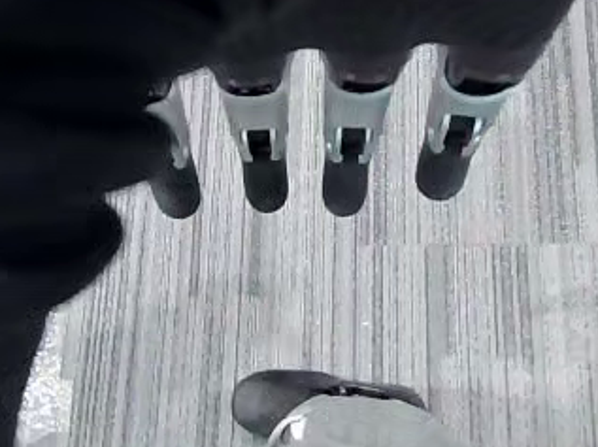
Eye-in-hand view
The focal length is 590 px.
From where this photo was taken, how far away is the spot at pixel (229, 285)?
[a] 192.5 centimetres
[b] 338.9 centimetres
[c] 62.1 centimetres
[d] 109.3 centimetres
c
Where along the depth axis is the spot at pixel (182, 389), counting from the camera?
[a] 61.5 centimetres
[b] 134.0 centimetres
a
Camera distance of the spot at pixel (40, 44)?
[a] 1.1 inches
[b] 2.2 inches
b
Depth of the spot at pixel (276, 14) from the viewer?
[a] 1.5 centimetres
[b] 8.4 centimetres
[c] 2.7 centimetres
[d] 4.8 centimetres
b
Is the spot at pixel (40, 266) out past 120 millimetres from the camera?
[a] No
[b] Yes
a
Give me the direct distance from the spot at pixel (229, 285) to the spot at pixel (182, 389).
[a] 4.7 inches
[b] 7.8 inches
a
